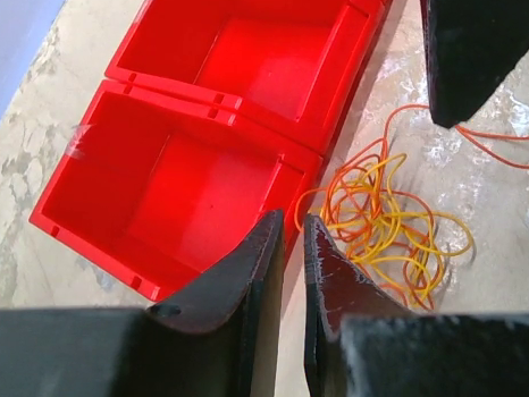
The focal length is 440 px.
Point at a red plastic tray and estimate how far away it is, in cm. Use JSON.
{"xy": [165, 179], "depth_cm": 38.1}
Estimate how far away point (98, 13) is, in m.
0.522
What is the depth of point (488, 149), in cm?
28.1
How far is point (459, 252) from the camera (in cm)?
26.7
